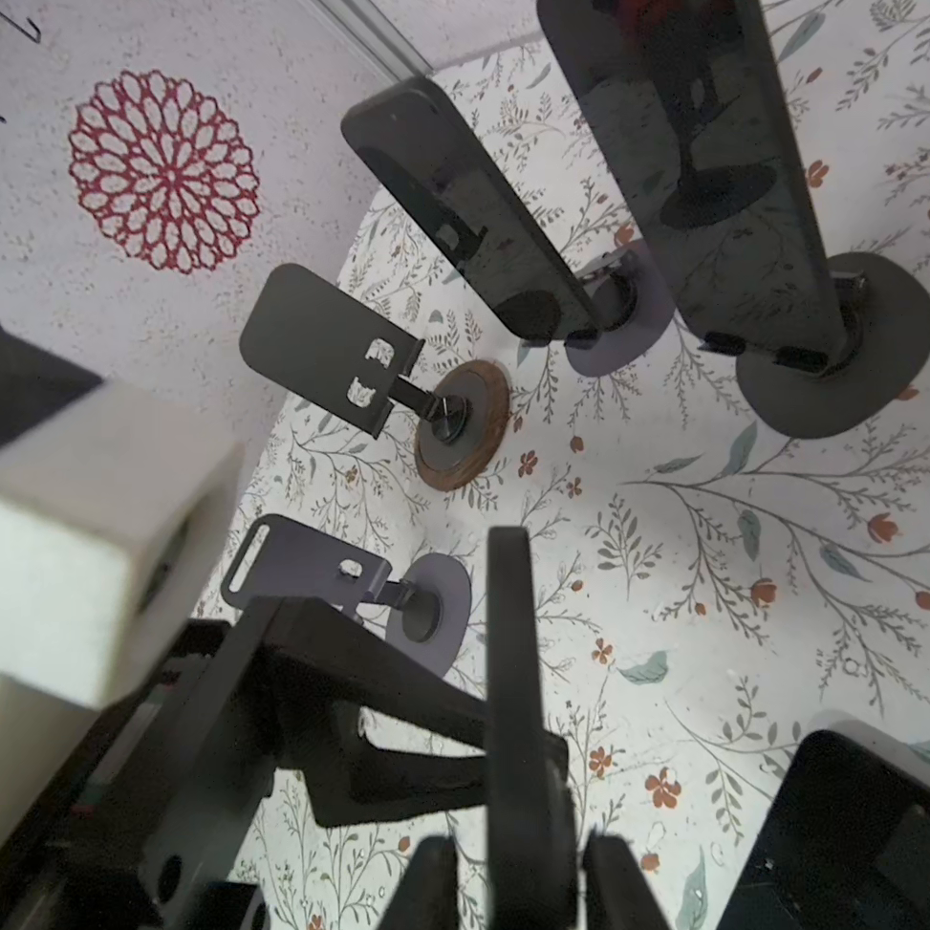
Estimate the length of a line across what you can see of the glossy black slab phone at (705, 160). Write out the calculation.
Physical size ≈ 5.5 cm
Endpoints: (620, 185), (794, 136)
Apparent size = √((794 − 620)² + (185 − 136)²) = 181 px
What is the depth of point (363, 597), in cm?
39.7
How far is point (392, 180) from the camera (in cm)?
30.7
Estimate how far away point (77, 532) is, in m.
0.07
